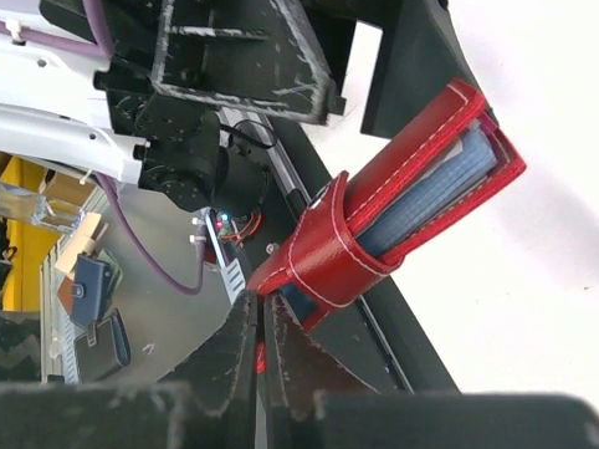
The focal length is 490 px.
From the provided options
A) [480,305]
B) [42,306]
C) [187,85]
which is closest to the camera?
[187,85]

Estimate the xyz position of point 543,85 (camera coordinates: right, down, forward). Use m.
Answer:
(0.170, -0.097, 0.352)

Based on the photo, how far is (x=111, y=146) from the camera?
0.389 m

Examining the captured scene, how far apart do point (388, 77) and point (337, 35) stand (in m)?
0.037

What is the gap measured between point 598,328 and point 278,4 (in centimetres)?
25.8

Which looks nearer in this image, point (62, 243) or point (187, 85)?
point (187, 85)

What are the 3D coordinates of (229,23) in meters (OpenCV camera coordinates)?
(-0.025, -0.070, 0.170)

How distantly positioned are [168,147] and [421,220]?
12.05 inches

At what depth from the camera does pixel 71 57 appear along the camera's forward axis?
0.306 m

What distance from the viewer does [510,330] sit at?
0.317 m

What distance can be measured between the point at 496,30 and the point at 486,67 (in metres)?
0.031

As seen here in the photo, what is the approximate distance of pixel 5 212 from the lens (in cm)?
75.1

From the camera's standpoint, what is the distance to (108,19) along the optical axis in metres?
0.257

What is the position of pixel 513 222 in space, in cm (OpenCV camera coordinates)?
(14.4, -0.1, 33.7)

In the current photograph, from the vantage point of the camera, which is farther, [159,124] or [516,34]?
[516,34]

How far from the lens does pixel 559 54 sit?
0.351 m

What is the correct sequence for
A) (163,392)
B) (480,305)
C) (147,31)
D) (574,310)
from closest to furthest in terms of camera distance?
(163,392) → (147,31) → (574,310) → (480,305)

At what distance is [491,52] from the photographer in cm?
38.8

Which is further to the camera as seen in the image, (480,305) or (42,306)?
(42,306)

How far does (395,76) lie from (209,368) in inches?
6.86

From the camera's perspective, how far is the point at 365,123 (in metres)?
0.235

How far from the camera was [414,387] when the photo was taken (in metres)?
0.349

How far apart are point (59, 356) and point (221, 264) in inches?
15.48
